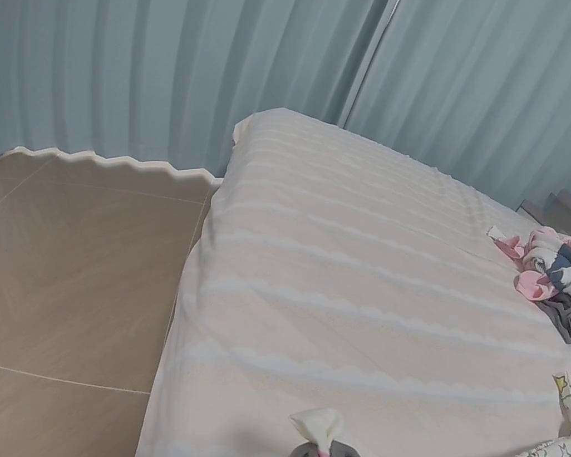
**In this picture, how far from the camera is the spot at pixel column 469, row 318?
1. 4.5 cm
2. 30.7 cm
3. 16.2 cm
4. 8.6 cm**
2. 30.7 cm

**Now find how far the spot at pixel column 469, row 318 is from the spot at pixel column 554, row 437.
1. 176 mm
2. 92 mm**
1. 176 mm

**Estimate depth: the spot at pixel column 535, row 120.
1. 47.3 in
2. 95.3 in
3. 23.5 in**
1. 47.3 in

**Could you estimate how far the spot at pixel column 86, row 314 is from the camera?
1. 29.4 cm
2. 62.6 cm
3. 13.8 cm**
2. 62.6 cm

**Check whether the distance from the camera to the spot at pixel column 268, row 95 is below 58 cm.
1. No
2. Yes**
1. No

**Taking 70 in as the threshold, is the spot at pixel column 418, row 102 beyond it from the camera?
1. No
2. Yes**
1. No

